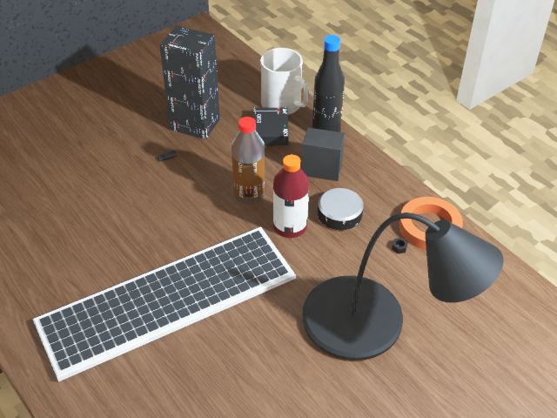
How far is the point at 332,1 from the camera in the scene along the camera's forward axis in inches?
144.70

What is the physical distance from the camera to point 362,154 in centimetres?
164.6

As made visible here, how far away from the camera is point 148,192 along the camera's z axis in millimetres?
1568

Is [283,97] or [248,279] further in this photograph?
[283,97]

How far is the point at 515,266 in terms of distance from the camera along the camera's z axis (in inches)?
56.90

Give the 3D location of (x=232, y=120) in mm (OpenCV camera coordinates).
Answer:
(-98, -189, 1717)

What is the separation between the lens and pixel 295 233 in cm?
148.2

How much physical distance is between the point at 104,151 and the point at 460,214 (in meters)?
0.724

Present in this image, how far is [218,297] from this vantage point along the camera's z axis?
4.516ft

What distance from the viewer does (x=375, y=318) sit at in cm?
134.4

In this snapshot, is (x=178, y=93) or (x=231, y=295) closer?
(x=231, y=295)

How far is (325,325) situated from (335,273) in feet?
0.424

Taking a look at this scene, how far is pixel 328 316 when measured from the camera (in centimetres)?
134.6

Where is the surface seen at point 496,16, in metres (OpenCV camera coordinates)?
(0.777, -0.687, 2.858)

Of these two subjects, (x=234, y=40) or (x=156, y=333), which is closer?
(x=156, y=333)

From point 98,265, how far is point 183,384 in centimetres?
29.8

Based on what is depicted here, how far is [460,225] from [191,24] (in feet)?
2.872

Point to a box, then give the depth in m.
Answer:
(271,125), 1.664 m
